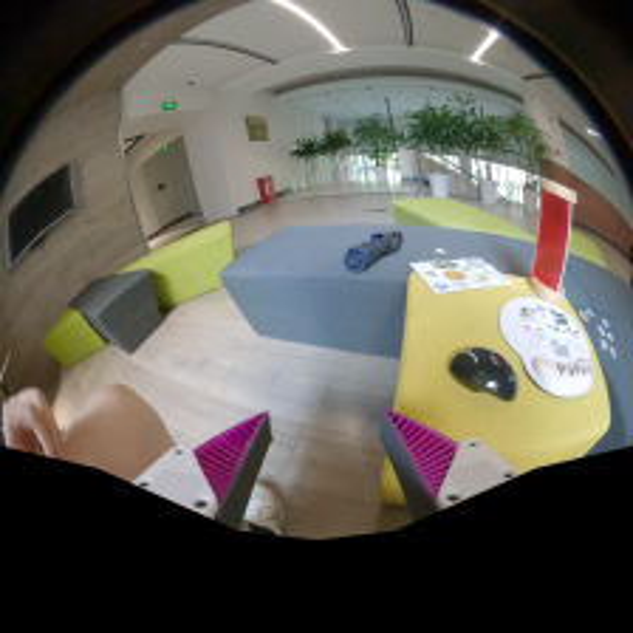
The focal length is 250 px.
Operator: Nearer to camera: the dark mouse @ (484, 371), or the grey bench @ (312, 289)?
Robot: the dark mouse
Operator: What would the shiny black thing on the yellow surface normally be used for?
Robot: It is a computer mouse, used to move a pointer and click on things on a screen.
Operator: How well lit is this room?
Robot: Brightly lit
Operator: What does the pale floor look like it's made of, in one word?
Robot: Wood
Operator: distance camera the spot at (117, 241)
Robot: 204.3 centimeters
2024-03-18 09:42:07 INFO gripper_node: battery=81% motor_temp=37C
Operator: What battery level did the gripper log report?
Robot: 81%
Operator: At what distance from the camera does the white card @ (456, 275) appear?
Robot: 46.6 centimeters
